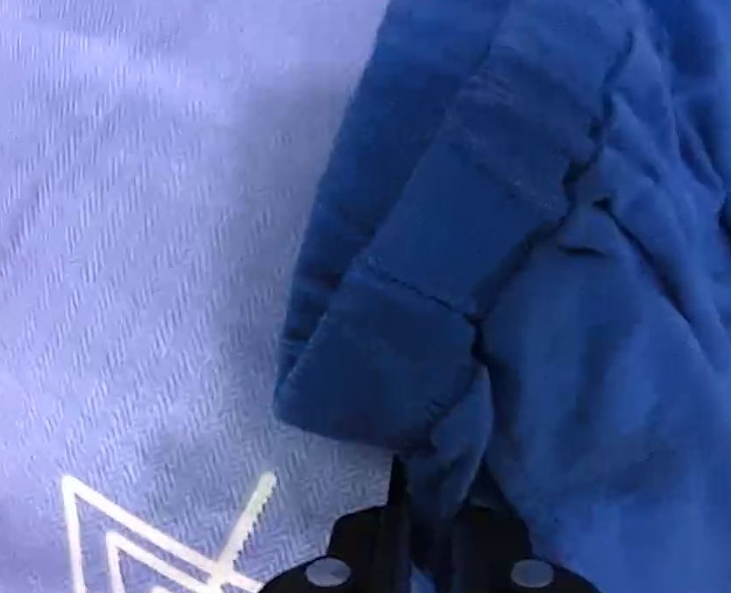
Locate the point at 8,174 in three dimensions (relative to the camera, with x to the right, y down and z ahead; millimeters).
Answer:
(-100, -36, 123)

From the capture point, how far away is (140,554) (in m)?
0.12

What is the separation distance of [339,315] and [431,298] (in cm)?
2.0

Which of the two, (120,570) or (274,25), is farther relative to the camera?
(274,25)

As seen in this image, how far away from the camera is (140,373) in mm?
123

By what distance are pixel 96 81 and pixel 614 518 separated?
0.18 m

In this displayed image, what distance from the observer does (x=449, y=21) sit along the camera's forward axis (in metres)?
0.12

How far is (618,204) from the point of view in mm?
114

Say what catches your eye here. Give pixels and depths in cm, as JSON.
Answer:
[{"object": "pants", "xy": [643, 267], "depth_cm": 11.6}]

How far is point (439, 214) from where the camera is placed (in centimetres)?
11.6

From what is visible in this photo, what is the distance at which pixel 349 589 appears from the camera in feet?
0.24

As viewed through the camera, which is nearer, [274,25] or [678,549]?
[678,549]

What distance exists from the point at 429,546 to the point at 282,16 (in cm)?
14.2

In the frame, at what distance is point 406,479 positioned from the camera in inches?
4.34

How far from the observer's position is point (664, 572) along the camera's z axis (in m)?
0.11

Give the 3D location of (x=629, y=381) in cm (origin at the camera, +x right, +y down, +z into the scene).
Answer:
(6.1, 1.9, 11.2)

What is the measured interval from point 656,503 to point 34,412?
0.534 feet
